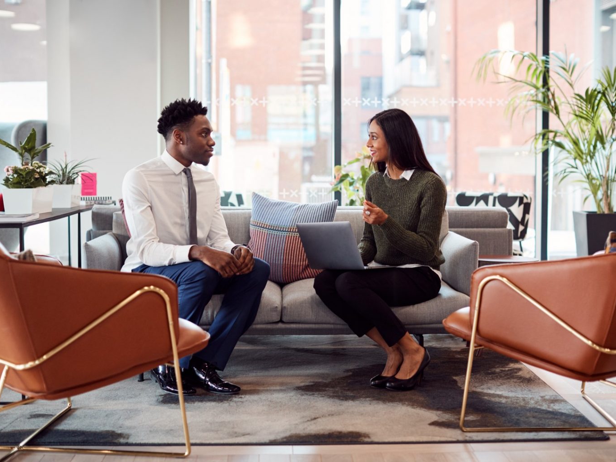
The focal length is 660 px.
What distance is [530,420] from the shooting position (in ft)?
7.68

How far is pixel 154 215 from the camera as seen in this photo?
288cm

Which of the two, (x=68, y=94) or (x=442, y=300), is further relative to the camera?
(x=68, y=94)

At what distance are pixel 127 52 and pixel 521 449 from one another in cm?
437

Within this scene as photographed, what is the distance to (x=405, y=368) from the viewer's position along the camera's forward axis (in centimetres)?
270

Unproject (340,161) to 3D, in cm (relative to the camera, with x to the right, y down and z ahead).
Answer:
(31, -66, 618)

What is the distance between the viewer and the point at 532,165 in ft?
20.5

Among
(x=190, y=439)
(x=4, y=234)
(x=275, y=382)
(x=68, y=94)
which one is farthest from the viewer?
(x=68, y=94)

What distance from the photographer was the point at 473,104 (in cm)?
616

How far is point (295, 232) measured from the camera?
10.6ft

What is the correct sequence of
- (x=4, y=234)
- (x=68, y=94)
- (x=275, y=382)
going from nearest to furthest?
(x=275, y=382) < (x=4, y=234) < (x=68, y=94)

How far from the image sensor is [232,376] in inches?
113

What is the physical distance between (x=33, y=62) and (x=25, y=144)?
9.18ft

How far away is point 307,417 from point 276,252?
40.9 inches

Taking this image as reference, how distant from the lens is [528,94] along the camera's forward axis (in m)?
5.72

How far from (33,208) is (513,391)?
2245mm

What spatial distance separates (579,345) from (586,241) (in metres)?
3.78

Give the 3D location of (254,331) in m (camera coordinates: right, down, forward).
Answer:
(-0.24, 0.44, 2.90)

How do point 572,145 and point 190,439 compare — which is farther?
point 572,145

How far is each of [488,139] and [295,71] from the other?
193 cm

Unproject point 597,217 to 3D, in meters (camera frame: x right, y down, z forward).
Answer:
(2.36, -0.11, 5.37)

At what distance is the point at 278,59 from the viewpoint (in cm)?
608

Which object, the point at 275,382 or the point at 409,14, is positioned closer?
the point at 275,382
